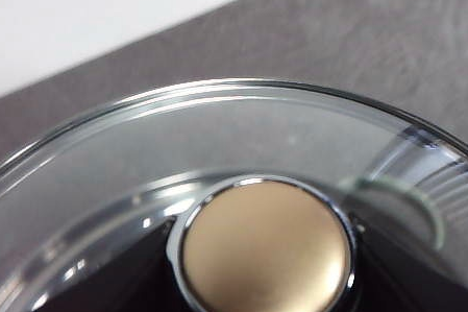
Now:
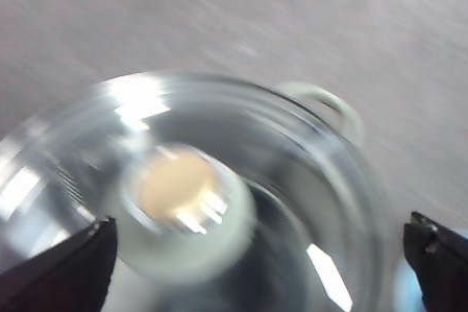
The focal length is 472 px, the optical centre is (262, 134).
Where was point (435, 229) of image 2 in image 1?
on the gripper
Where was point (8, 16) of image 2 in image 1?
[45, 111]
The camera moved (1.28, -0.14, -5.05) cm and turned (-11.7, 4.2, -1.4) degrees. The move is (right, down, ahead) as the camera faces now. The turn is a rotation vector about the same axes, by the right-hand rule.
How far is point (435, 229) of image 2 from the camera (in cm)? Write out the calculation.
Same point in image 1: it moves with the camera, so can't triangulate
Depth by eye ≈ 11.6 cm
